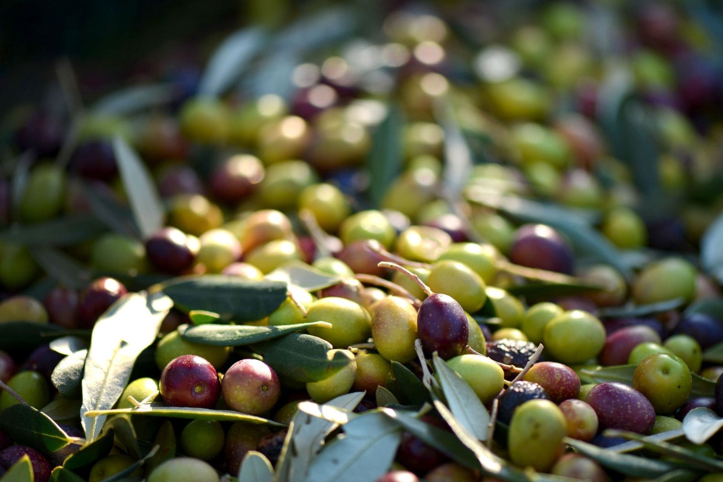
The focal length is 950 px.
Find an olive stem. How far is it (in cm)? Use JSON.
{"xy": [389, 286], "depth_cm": 27.5}
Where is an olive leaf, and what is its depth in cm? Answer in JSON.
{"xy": [186, 413], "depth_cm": 24.1}
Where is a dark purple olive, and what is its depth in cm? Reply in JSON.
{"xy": [443, 326], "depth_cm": 24.8}
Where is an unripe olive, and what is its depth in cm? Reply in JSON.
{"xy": [188, 348], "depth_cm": 26.4}
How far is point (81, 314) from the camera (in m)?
0.290
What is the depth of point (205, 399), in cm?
24.8
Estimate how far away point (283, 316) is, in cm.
27.0
